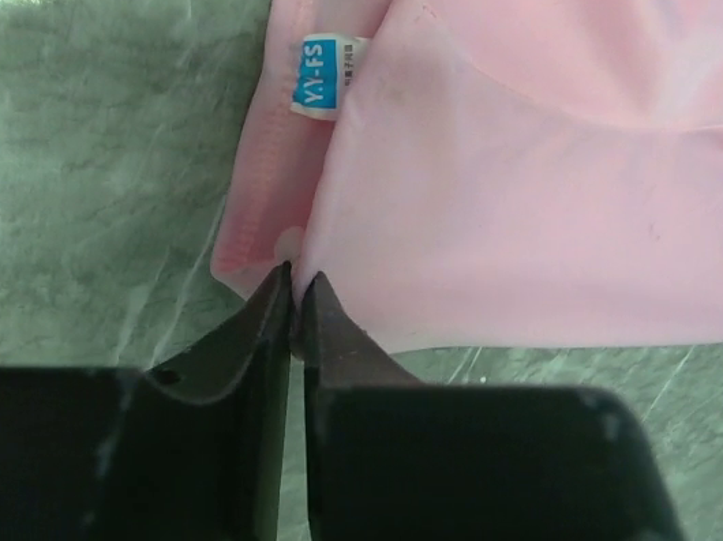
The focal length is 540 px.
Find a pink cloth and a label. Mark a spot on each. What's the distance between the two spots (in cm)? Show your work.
Pink cloth: pixel (534, 176), depth ~ 21.0 cm
Label: pixel (330, 60), depth ~ 16.3 cm
Offset in the image plane ~ 8.7 cm
Depth offset = 21.0 - 16.3 = 4.7 cm
Distance = sqrt(offset in the image plane**2 + depth offset**2) = sqrt(8.7**2 + 4.7**2) = 9.9 cm
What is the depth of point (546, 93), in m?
0.200
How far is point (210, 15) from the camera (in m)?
0.151
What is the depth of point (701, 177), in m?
0.249
